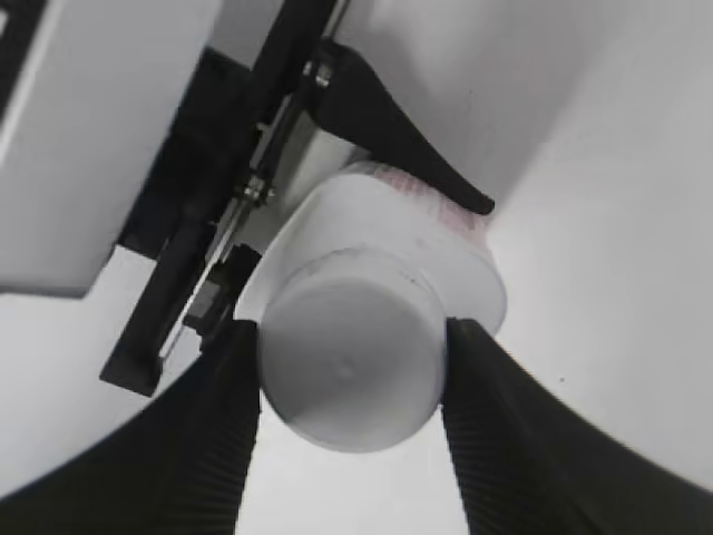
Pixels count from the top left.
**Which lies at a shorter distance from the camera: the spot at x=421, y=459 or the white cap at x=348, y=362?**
The white cap at x=348, y=362

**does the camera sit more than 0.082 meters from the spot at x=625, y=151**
Yes

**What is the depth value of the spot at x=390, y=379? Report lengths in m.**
0.106 meters

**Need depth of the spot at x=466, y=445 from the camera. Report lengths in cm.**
10.3 centimeters

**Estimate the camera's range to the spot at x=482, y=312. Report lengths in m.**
0.126 meters

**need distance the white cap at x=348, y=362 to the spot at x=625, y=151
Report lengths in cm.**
14.6 centimeters

